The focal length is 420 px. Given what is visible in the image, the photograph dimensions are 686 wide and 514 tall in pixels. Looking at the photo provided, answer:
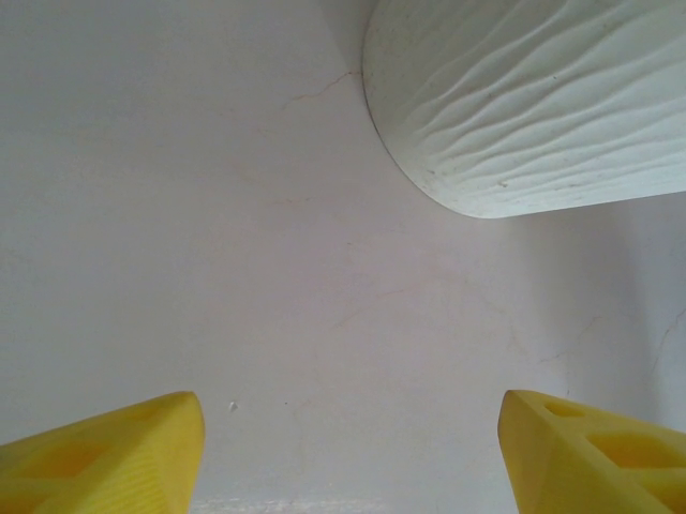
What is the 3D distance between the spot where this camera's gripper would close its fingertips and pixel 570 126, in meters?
0.178

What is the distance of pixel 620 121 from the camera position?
18.1 cm

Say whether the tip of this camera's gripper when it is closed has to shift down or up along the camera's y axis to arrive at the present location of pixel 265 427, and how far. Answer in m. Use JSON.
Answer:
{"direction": "down", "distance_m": 0.072}

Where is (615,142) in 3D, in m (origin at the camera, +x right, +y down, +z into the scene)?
(0.126, -0.053, 0.193)

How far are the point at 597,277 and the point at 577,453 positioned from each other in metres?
0.403

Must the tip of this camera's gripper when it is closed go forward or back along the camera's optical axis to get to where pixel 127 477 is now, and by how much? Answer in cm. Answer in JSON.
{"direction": "back", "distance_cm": 2.8}

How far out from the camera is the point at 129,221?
242 mm

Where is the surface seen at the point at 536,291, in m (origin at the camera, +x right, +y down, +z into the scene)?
(0.171, 0.031, 0.372)

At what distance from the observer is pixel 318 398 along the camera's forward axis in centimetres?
27.9

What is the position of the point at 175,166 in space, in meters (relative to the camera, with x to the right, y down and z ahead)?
(-0.102, -0.055, 0.256)

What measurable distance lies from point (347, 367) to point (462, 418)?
108 mm

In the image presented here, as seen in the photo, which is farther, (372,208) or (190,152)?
(372,208)

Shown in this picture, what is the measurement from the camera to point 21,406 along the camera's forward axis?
0.213 metres

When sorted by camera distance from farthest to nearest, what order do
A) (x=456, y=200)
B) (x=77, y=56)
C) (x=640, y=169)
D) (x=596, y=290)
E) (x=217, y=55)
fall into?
(x=596, y=290), (x=456, y=200), (x=217, y=55), (x=77, y=56), (x=640, y=169)

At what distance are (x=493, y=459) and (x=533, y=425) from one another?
0.300m

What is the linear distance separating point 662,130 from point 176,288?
255 millimetres

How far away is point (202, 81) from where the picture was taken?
26.7cm

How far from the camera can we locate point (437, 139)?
0.881ft

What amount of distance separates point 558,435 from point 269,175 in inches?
9.52

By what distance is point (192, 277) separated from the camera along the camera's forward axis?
0.253 m

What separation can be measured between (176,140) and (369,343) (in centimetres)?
18.4

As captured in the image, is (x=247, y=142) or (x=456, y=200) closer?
(x=247, y=142)

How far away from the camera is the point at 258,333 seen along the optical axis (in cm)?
26.7

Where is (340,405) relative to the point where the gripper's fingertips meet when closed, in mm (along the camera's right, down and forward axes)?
(-4, 66, 191)

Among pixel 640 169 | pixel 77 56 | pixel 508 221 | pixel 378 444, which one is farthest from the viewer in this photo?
pixel 508 221

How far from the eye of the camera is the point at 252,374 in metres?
0.263

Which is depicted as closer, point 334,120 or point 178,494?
point 178,494
